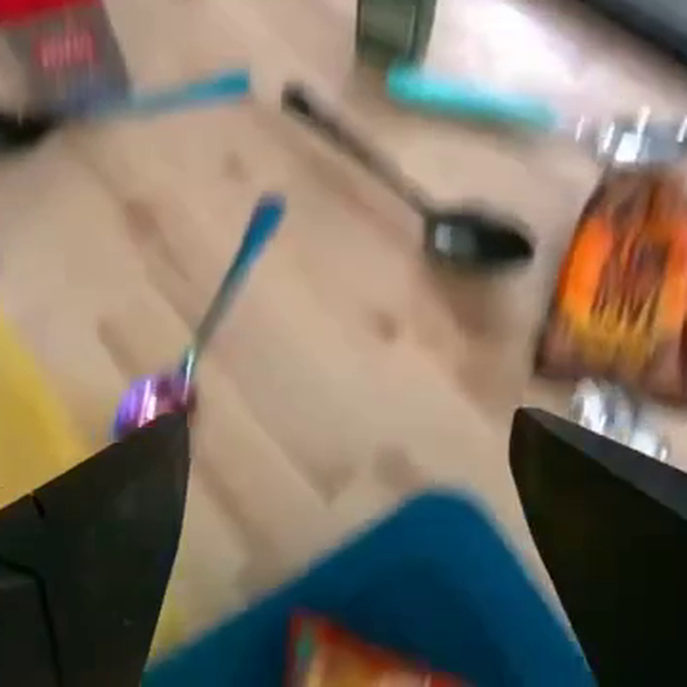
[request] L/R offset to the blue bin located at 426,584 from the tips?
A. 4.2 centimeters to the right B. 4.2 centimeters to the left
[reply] A
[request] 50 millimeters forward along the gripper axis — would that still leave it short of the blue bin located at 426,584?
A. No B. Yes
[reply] B
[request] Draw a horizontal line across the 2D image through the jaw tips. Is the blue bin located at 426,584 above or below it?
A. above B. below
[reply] B
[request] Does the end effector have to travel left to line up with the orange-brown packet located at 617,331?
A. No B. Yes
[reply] A
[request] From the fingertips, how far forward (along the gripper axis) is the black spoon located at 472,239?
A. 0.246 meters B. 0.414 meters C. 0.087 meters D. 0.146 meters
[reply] A
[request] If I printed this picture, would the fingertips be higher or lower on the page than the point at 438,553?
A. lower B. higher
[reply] B
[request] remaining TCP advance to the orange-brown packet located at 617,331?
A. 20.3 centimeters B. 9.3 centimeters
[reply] A
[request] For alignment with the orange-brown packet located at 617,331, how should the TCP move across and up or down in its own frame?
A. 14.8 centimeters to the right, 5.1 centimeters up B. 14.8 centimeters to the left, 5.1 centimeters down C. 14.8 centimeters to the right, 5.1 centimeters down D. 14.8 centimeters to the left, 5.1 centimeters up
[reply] C
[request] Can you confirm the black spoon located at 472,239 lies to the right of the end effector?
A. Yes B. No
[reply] A
